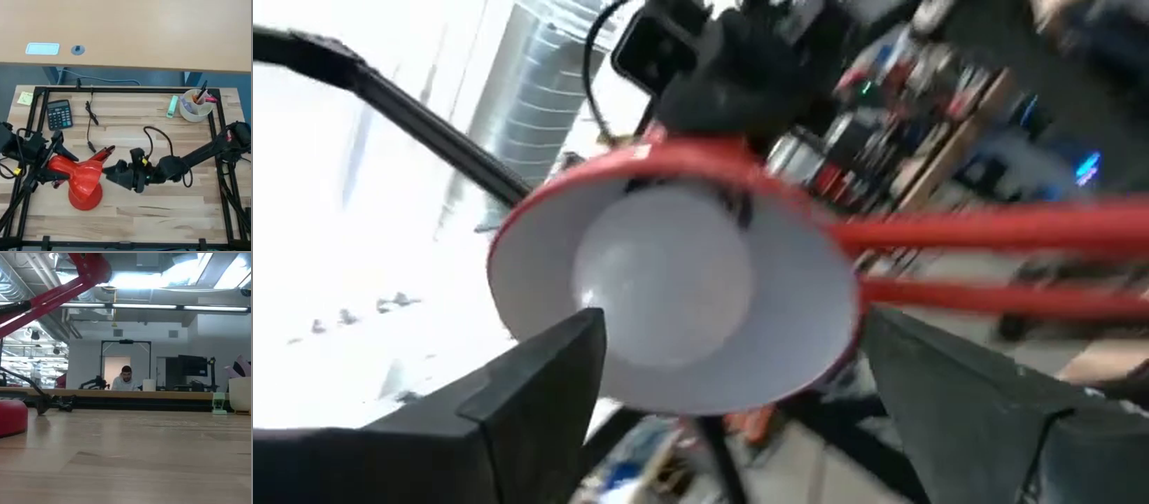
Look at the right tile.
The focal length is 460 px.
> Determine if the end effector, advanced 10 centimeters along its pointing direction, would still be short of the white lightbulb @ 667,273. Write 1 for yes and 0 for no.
0
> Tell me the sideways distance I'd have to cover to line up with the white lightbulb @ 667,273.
left: 2.1 centimeters
